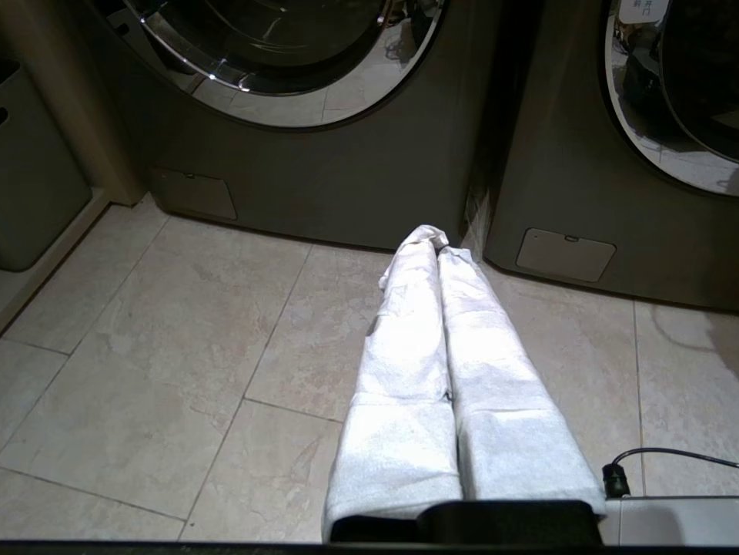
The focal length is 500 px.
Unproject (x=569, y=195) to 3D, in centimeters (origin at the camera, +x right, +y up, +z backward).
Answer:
(34.4, 14.2, -85.5)

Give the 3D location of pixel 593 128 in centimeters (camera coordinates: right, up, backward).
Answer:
(33.8, 22.6, -74.9)

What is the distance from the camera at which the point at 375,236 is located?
1077 mm

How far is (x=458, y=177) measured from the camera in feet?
3.024

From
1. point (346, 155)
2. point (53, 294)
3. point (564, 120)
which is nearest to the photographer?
point (564, 120)

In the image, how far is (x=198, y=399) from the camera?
0.923m

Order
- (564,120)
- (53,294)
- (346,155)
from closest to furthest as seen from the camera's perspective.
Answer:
(564,120) → (346,155) → (53,294)

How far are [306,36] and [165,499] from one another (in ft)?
2.518

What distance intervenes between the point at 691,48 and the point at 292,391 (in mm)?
806

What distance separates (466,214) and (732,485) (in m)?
0.665

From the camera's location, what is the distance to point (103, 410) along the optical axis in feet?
3.015

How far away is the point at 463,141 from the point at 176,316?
66.1 centimetres

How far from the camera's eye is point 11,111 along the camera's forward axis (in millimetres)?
914

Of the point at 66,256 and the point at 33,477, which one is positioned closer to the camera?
the point at 33,477

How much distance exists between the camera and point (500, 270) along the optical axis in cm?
107.7

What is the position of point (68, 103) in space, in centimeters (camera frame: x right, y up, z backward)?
(-57.6, 33.2, -98.3)

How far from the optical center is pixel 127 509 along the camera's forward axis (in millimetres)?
814

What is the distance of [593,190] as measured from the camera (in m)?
0.831

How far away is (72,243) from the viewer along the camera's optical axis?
3.705 feet

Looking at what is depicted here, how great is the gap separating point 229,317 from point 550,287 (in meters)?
0.670

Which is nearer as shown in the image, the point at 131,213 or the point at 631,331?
the point at 631,331

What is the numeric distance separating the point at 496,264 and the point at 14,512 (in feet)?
3.173
